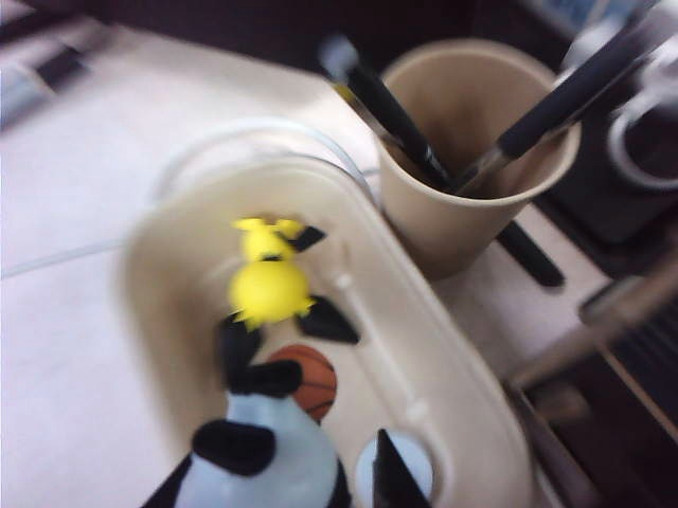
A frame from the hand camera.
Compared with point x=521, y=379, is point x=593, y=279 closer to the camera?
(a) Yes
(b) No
b
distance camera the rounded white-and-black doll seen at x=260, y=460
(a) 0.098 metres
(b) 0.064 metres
b
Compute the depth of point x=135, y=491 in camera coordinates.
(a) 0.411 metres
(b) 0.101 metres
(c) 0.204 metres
c
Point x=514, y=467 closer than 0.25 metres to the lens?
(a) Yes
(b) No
a
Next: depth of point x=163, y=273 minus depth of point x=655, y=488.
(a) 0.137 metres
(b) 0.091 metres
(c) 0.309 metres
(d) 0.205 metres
b
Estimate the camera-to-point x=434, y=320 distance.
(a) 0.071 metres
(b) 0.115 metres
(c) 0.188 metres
c
